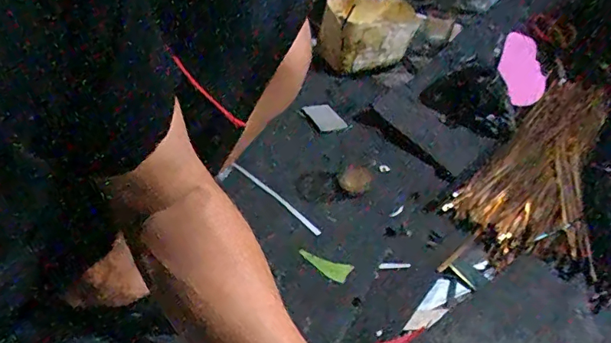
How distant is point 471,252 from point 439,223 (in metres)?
0.07

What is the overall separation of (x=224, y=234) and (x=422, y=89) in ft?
2.45

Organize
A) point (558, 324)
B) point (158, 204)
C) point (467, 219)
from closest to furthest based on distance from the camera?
point (158, 204)
point (558, 324)
point (467, 219)

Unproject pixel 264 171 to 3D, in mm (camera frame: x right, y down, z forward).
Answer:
(-69, -1, 811)

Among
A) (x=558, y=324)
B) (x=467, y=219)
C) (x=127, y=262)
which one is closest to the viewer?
(x=127, y=262)

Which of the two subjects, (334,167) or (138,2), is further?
(334,167)

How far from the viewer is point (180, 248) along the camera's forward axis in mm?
342

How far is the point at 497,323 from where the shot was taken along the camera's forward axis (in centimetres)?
62.6

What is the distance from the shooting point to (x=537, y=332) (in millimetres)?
610

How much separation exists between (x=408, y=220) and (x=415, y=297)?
0.423 feet

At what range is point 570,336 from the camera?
1.964 feet

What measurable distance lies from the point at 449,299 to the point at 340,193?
0.771 ft

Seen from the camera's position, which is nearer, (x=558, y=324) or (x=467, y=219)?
(x=558, y=324)

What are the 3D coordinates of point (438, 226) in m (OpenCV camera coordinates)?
(0.205, 0.084, 0.745)

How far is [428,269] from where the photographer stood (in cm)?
68.2

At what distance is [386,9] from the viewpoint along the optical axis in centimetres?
104.1

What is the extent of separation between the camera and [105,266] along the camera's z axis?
1.710 feet

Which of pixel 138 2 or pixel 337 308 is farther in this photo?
pixel 337 308

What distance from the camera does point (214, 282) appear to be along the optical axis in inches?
13.27

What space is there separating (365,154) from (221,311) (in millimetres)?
555

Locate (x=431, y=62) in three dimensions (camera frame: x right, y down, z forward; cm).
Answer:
(27.9, -24.2, 107.1)

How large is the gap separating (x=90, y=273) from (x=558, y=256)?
60.9 centimetres

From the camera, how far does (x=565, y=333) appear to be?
0.60m
